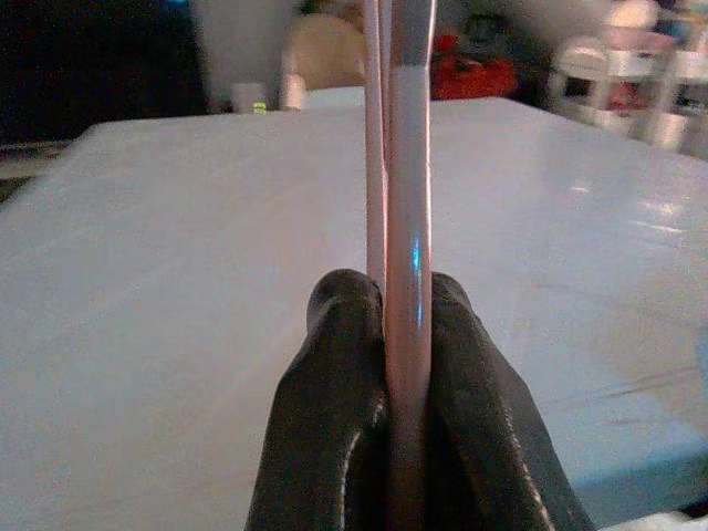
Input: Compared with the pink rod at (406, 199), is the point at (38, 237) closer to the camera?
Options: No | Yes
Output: No
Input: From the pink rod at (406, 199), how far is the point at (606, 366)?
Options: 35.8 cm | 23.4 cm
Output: 23.4 cm
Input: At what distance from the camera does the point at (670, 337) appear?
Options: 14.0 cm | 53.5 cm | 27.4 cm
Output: 27.4 cm
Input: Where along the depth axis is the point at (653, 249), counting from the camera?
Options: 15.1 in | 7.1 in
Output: 15.1 in
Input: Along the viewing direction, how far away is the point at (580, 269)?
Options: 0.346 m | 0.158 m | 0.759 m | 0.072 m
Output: 0.346 m
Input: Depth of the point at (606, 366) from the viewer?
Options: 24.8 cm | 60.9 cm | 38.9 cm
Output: 24.8 cm
